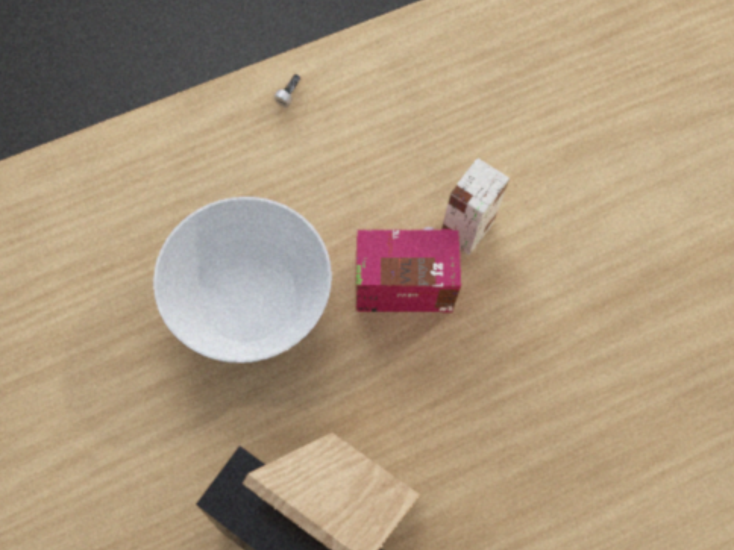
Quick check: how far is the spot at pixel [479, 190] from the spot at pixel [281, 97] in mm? 203 millimeters.
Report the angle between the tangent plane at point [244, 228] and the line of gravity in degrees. 38 deg.
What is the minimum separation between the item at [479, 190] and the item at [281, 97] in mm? 170 millimeters.
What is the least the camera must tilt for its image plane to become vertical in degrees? 68 deg.
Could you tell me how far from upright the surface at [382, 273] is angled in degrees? 90 deg.
